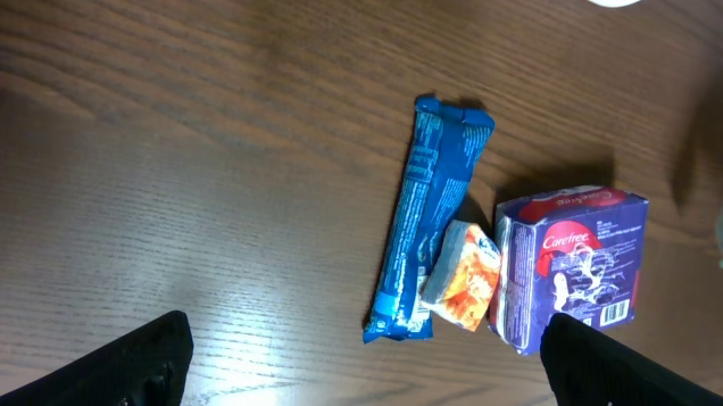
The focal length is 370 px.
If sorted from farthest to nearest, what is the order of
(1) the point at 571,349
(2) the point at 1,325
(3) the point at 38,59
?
(2) the point at 1,325
(3) the point at 38,59
(1) the point at 571,349

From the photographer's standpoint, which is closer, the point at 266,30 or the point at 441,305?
the point at 266,30

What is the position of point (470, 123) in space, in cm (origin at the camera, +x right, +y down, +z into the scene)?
(8.0, -5.9, 27.2)

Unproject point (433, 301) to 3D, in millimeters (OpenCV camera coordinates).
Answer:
(53, 72, 269)

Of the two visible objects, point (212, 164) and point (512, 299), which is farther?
point (512, 299)

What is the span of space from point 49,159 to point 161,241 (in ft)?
0.266

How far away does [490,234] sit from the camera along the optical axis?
32.6 centimetres

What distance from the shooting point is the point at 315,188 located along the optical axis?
0.902 ft

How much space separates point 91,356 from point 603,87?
39.1 cm

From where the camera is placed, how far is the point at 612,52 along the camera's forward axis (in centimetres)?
31.8

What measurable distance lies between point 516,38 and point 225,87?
0.225 m

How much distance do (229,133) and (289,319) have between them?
0.149m

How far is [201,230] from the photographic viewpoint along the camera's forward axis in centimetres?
26.0

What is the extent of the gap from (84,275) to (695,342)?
2.097ft

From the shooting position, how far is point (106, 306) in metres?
0.254

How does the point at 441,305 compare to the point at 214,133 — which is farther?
the point at 441,305

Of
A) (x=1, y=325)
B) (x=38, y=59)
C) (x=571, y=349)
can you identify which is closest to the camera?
(x=571, y=349)

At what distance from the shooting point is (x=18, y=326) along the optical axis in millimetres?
243

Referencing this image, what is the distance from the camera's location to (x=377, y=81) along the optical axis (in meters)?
0.269

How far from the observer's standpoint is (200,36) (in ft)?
0.764

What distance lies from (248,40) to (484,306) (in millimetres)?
257

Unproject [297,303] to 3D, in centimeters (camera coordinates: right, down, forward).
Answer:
(-5.1, 7.9, 29.2)

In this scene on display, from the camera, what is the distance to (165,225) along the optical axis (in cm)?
25.3
